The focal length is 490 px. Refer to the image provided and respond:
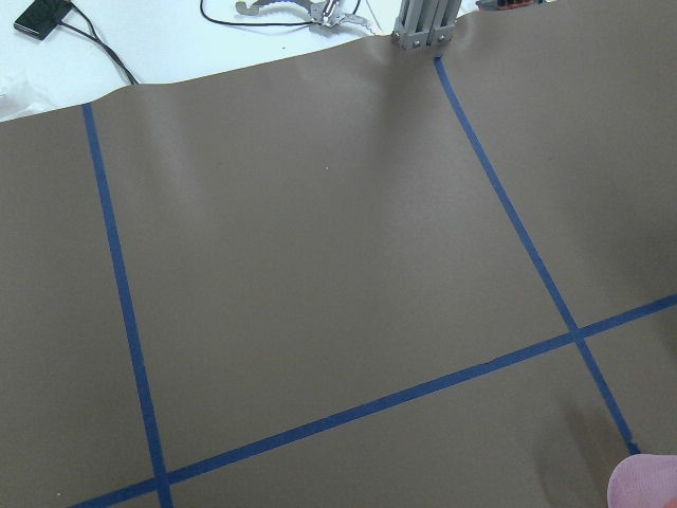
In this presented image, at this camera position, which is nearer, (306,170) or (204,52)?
(306,170)

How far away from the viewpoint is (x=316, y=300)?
47.5cm

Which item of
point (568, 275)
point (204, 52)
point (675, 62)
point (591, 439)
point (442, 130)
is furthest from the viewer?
point (204, 52)

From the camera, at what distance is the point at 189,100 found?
54.9cm

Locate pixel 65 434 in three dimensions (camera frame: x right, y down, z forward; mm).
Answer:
(-234, 153, 419)

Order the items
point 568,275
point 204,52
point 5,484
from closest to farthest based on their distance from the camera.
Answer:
point 5,484 < point 568,275 < point 204,52

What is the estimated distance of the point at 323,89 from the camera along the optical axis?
56.5cm

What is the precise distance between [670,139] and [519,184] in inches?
7.92

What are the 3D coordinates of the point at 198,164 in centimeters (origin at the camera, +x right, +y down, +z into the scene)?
(-14.9, -9.7, 52.1)

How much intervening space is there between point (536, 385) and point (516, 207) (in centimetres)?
18.5

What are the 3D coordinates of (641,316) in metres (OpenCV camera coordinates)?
(0.303, 0.061, 0.489)

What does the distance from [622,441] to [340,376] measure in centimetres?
26.3

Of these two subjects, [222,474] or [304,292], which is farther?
[304,292]

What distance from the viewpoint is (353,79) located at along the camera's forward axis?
57.2cm

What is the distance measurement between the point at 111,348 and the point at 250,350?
0.125m

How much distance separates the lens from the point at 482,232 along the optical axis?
51.2cm

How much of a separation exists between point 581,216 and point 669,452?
0.786 ft

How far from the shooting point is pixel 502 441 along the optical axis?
0.438 m

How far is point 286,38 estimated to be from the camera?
2.372ft

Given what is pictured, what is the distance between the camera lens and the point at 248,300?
0.471 m

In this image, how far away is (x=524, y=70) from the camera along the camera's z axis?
59.4 cm

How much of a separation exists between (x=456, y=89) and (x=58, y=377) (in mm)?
512

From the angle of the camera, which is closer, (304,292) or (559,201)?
(304,292)
